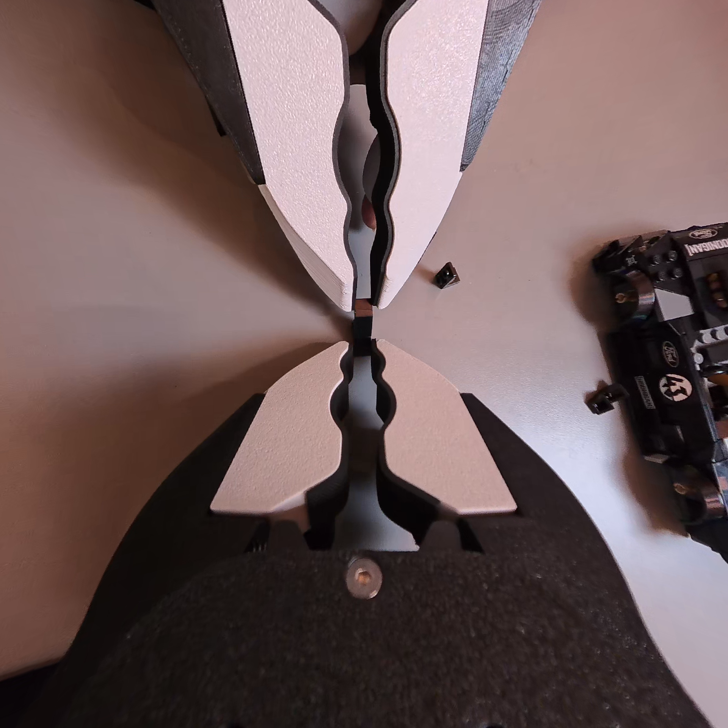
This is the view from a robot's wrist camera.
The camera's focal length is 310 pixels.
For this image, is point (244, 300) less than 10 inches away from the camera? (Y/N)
Y
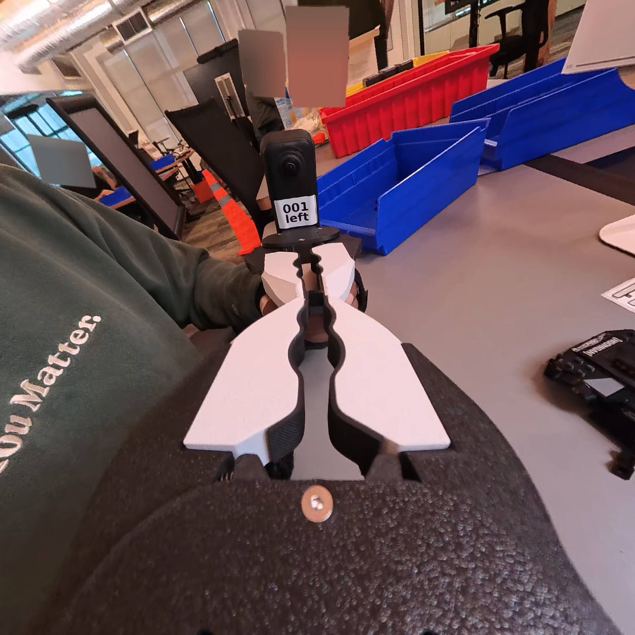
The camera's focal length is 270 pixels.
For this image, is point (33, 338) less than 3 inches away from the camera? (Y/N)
N
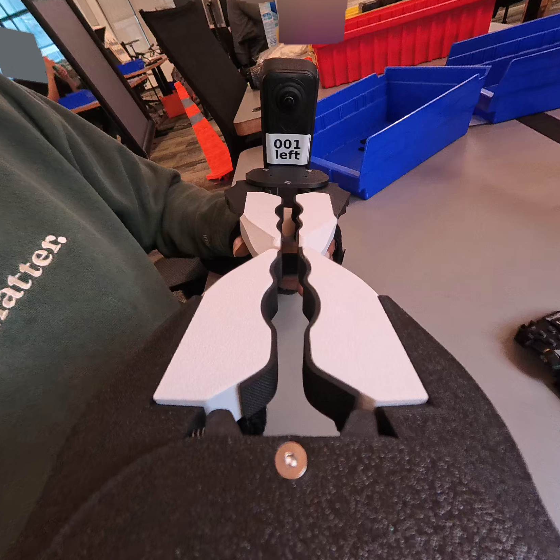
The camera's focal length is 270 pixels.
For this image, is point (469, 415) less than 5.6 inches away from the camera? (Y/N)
Y
